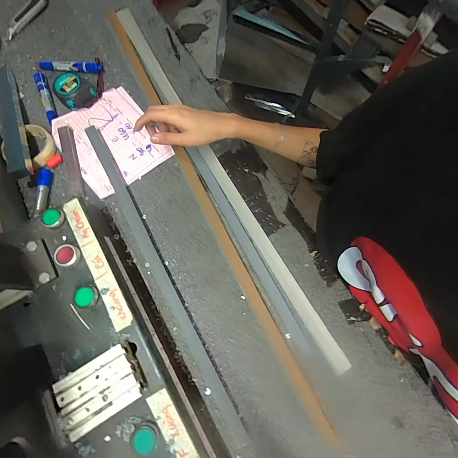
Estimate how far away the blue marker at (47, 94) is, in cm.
52.7
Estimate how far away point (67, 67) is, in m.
0.54
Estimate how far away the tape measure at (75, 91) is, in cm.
51.4
